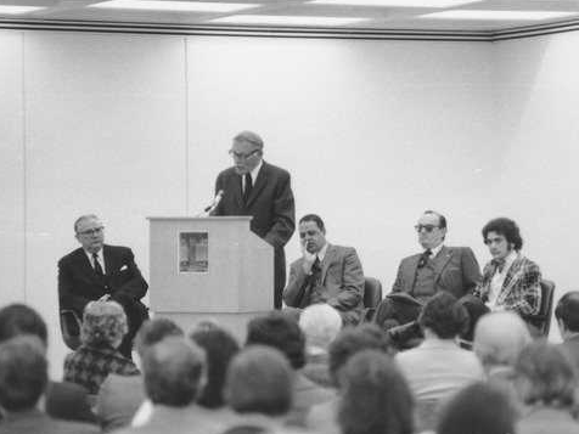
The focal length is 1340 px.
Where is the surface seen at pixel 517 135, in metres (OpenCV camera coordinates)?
(1.81, -0.65, 10.58)

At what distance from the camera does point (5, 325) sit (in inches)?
230

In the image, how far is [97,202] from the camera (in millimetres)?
10006

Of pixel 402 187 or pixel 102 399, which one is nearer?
pixel 102 399

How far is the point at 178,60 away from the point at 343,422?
6031 millimetres

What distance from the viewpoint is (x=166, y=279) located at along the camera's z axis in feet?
23.5

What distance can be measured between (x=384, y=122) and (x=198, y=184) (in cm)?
157

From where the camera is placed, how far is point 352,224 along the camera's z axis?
10699mm

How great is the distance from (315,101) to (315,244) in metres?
2.15

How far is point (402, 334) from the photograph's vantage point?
27.5 ft

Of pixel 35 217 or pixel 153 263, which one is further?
pixel 35 217

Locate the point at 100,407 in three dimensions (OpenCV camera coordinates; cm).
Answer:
(-76, 77, 538)

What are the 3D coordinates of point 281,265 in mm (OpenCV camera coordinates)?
(-49, 302, 8281)

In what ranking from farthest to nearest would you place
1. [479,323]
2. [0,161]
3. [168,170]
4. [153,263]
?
[168,170] → [0,161] → [153,263] → [479,323]

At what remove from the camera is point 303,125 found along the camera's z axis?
1078 centimetres

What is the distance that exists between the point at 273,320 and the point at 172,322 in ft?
1.67

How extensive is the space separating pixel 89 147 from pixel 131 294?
2.13 metres

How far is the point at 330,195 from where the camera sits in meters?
10.8

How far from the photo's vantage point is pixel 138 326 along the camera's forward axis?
24.7 ft

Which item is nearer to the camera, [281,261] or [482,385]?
[482,385]

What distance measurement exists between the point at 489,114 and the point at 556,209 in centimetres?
99

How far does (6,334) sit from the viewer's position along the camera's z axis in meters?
5.77

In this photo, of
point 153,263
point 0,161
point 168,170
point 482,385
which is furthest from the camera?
point 168,170
